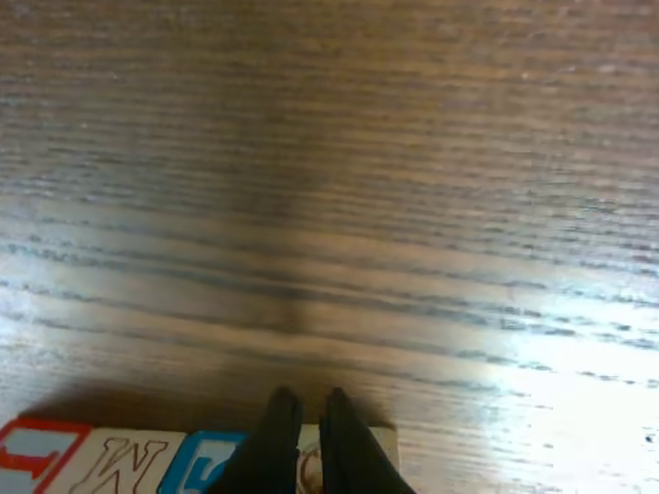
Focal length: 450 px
**From the camera's point of view, how much farther is the spot at pixel column 169, row 371 than the spot at pixel column 592, row 61? Report lengths in cm.**
3.9

**Please report the distance between the lens and the spot at pixel column 409, row 434. Report lengths in cm.**
12.0

**Tell me if the spot at pixel column 35, row 242 is beyond 20 centimetres from the camera. (Y/N)**
N

**Estimate the real-world distance between the spot at pixel column 35, row 242 and the spot at pixel column 592, row 61. Report lengths in cm.**
13.1

**If I'm looking through this camera, how far away is the spot at pixel column 523, row 181? Report lengths in cm.**
9.2

**I want to know how far the spot at pixel column 260, row 192 is from the camera. Report lengths in cm.**
9.9

